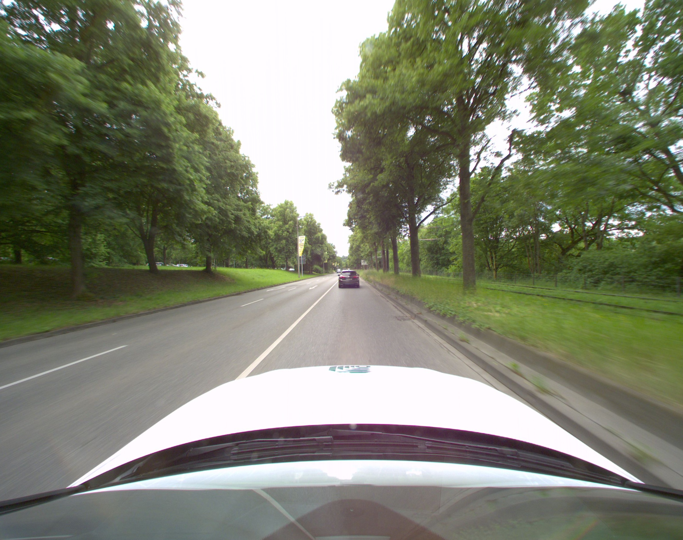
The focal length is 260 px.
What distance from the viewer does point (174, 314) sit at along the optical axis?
10137 mm

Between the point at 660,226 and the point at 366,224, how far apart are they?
18.3 m

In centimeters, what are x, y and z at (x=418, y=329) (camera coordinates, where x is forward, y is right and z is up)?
(643, 181, -151)

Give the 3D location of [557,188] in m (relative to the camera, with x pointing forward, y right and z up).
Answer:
(5.54, 4.59, 1.70)

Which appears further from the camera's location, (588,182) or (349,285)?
(349,285)

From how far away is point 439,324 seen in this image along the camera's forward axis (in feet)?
20.3

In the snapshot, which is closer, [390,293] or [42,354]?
[42,354]

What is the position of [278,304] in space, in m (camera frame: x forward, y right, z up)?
(11.65, -3.11, -1.63)

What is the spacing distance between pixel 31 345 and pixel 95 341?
1.47 metres

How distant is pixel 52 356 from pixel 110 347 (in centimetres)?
86

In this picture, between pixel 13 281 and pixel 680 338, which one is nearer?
pixel 680 338

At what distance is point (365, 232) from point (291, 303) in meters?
18.5

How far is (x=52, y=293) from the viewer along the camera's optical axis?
11056mm

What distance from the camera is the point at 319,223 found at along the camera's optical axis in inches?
2793

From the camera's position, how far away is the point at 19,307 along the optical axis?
9164mm

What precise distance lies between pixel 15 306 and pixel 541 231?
3616cm

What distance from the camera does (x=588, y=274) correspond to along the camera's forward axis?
19.4 m

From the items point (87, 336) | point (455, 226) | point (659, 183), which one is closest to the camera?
point (87, 336)

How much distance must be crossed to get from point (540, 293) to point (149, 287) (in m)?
24.1

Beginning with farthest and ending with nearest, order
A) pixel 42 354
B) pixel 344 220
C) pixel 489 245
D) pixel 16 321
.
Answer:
pixel 489 245 → pixel 344 220 → pixel 16 321 → pixel 42 354

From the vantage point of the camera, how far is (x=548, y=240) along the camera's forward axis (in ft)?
88.7

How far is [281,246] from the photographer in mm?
56772

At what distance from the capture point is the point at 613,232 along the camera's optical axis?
2864cm
